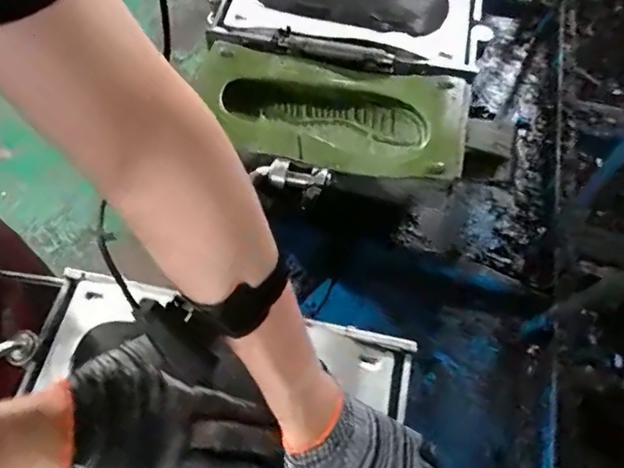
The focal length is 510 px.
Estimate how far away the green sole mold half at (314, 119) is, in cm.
68.9
